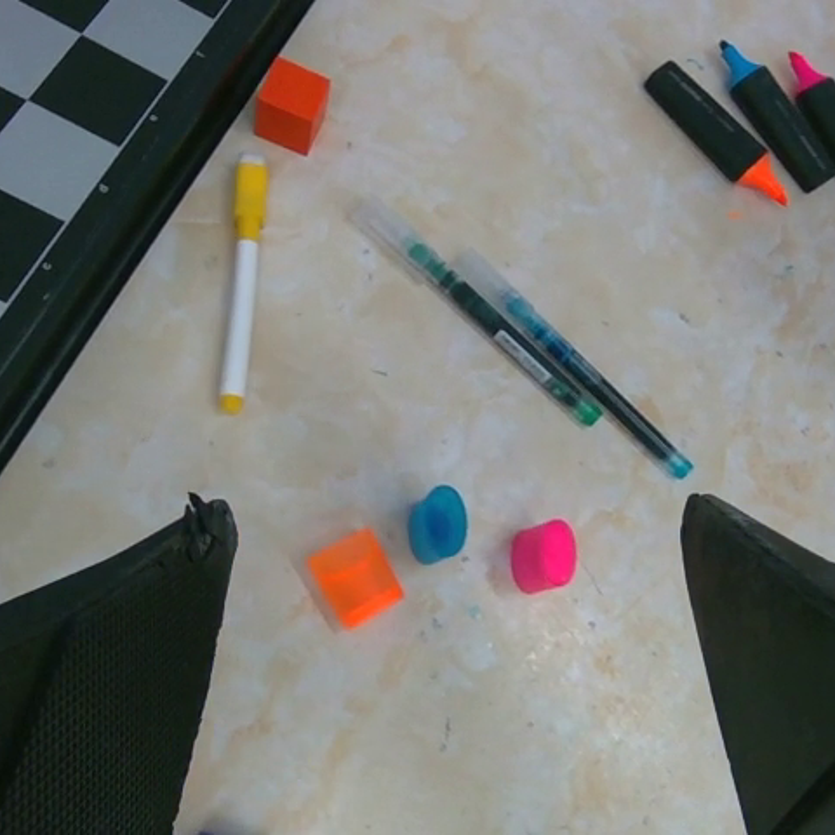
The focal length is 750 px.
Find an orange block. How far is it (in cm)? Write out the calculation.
Location: (294, 87)
Endpoints: (275, 143), (307, 68)
Span in the image = sqrt((307 - 275)**2 + (143 - 68)**2) = 82 px
Actual span ~ 3.4 cm
Depth = focal length * actual span / span in the image = 750 * 3.4 / 82 = 31.1 cm
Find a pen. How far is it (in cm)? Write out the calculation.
Location: (376, 218)
Endpoints: (359, 203), (598, 416)
Span in the image = sqrt((598 - 359)**2 + (416 - 203)**2) = 320 px
Actual span ~ 14.2 cm
Depth = focal length * actual span / span in the image = 750 * 14.2 / 320 = 33.3 cm
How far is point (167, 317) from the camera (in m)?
0.299
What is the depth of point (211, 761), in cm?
25.9
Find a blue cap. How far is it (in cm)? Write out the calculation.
Location: (437, 517)
Endpoints: (438, 486), (438, 561)
Span in the image = 561 - 486 = 75 px
Actual span ~ 2.8 cm
Depth = focal length * actual span / span in the image = 750 * 2.8 / 75 = 28.0 cm
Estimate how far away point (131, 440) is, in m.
0.282
